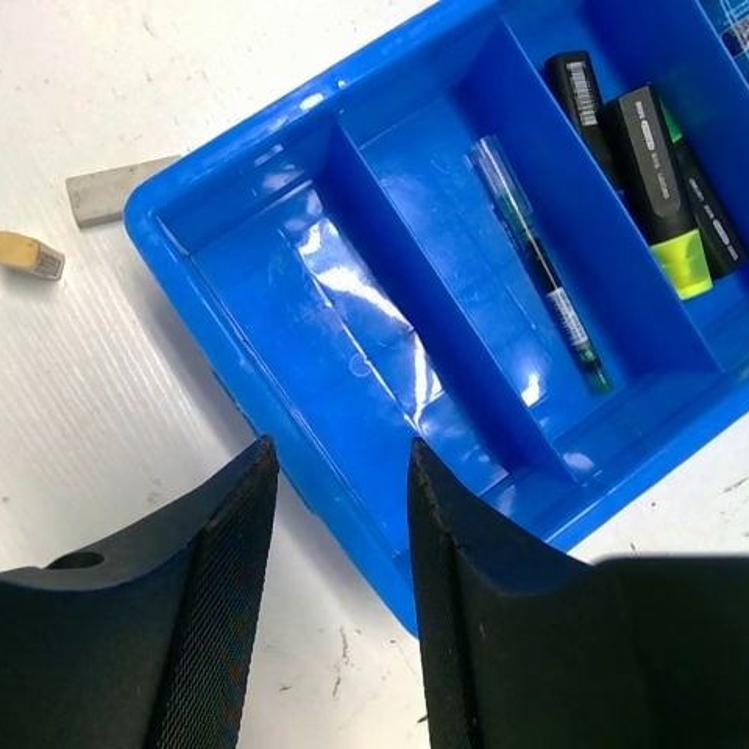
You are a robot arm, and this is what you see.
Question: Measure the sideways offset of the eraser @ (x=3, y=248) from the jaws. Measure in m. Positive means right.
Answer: -0.145

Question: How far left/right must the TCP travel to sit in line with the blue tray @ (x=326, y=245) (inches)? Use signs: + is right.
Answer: -0.6

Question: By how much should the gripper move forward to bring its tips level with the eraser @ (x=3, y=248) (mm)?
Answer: 120

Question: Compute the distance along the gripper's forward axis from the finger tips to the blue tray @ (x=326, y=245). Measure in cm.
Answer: 15.9

